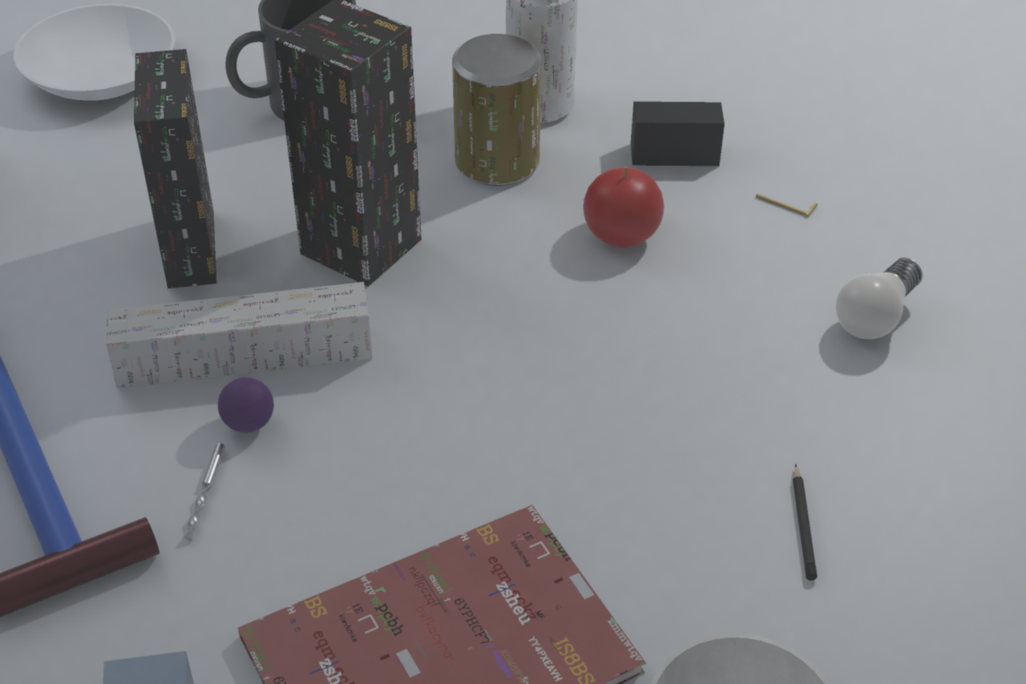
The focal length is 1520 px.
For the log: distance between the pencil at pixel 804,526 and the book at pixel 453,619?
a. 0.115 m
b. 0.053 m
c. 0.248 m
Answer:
c. 0.248 m
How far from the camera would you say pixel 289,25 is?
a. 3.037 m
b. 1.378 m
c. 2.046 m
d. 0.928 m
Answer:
b. 1.378 m
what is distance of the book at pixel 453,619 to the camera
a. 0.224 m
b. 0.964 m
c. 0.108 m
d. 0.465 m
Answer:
b. 0.964 m
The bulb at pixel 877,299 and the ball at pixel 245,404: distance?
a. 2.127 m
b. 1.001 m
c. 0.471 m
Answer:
c. 0.471 m
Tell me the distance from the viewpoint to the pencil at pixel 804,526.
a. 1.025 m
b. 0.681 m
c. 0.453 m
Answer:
a. 1.025 m
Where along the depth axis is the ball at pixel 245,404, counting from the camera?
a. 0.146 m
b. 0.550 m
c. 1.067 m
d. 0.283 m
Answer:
c. 1.067 m
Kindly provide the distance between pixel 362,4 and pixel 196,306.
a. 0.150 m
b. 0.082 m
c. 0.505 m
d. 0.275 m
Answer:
c. 0.505 m
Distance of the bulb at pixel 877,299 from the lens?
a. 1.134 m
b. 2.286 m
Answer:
a. 1.134 m
